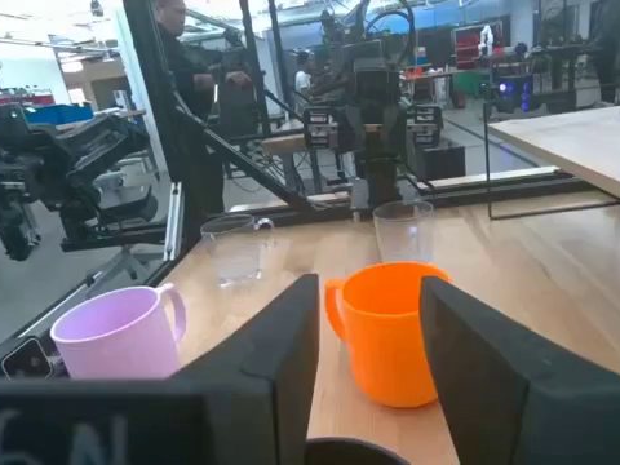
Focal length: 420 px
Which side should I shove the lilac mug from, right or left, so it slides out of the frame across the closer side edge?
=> right
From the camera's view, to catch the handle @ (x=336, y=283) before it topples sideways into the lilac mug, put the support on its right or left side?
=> left
